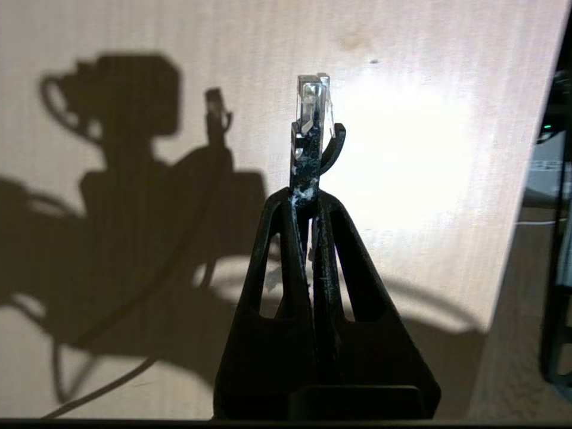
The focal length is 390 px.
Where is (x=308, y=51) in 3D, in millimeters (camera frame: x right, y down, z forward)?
(15, -107, 257)

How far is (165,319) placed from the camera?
0.288 m

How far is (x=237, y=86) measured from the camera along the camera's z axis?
0.259 metres

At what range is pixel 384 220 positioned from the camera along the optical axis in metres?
0.279

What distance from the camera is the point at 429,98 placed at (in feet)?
0.871

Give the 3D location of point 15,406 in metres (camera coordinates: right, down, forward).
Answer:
(-0.215, 0.153, 0.294)

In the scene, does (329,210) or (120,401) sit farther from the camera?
(120,401)

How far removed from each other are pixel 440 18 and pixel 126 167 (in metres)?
0.232

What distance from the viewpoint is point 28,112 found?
0.845ft

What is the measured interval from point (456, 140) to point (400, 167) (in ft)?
0.134

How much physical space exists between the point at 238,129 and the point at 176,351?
0.174 m

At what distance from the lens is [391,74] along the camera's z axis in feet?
0.863

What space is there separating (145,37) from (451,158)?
22.1 cm

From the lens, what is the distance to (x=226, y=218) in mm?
276

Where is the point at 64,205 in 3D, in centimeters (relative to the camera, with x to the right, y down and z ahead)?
(-15.9, -0.6, 27.0)

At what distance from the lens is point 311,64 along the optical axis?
258 mm

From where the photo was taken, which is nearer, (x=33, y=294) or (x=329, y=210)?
(x=329, y=210)

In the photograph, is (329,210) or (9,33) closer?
(329,210)

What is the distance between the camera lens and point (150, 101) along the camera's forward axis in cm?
25.9

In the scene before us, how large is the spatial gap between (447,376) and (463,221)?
0.395 feet

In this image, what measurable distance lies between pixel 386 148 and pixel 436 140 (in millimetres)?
34
